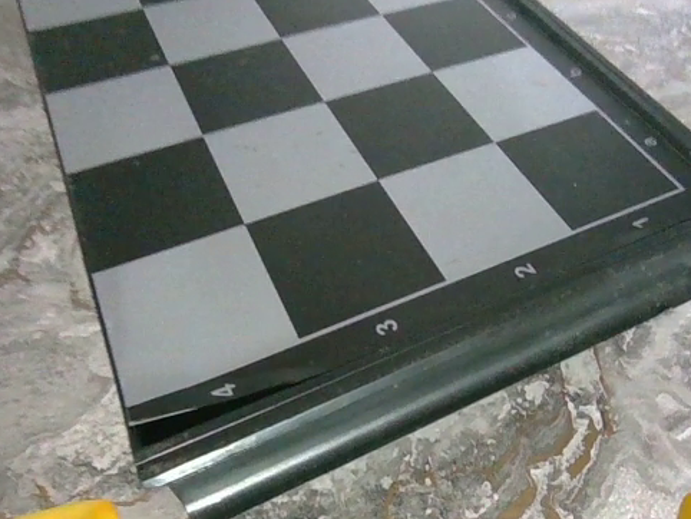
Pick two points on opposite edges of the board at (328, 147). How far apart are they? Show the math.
Actual span ≈ 17.4 cm
Opposite edges: (73, 216), (605, 74)
Span in pixels = sqrt((605 - 73)^2 + (216 - 74)^2) = 551 px
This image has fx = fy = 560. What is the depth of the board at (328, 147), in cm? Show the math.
Distance = focal length * actual span / span in pixels = 560 * 17.4 / 551 = 17.7 cm
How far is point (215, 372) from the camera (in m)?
0.126
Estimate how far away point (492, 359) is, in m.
0.161
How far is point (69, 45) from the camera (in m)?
0.193
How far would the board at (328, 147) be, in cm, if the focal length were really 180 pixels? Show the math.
Distance = focal length * actual span / span in pixels = 180 * 17.4 / 551 = 5.7 cm
